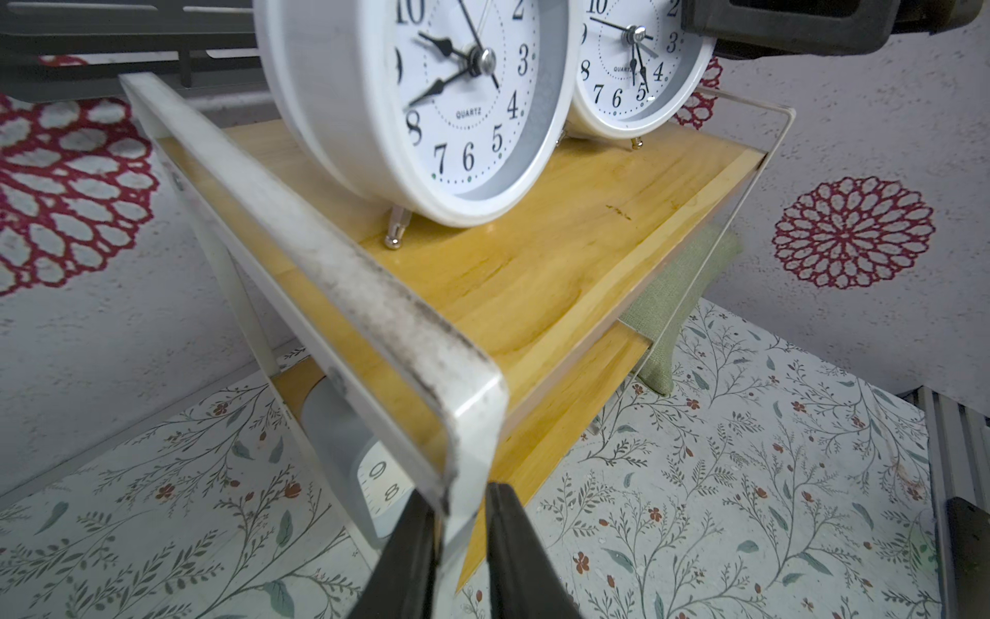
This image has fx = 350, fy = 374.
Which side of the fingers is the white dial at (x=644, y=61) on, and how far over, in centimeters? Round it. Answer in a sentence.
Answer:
The horizontal offset in the image from the tool tip to the white dial at (x=644, y=61) is 9 centimeters to the right.
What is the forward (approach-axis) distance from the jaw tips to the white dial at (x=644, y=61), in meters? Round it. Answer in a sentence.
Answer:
To be level with the white dial at (x=644, y=61), the gripper must still advance 0.15 meters.
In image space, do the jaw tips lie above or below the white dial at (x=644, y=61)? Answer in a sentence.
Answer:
The jaw tips appear below the white dial at (x=644, y=61) in the picture.
